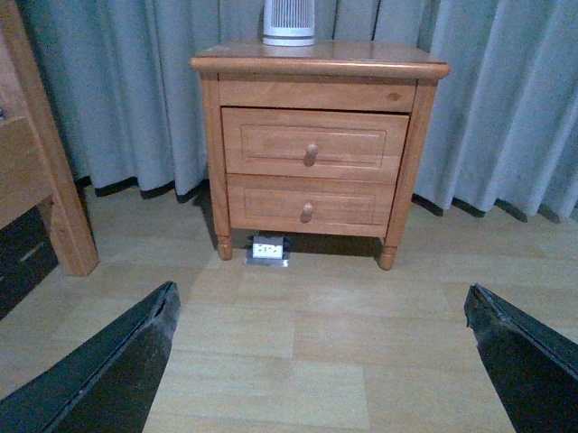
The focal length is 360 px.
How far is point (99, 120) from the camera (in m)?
0.99
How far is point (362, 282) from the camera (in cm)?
89.0
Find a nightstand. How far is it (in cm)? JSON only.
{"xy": [318, 126], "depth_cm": 70.9}
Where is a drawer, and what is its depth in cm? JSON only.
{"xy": [330, 144], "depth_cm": 72.7}
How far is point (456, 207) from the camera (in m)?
1.21
